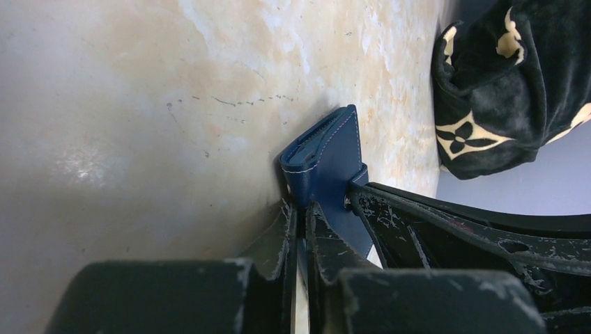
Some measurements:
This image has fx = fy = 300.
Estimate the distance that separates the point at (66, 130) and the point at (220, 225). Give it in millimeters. 59 mm.
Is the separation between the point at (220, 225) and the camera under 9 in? Yes.
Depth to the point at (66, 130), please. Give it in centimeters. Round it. 7 cm.
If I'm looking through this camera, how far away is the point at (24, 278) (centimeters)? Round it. 6 cm.
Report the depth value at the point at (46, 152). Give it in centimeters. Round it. 7 cm.
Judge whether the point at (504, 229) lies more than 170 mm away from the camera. No.
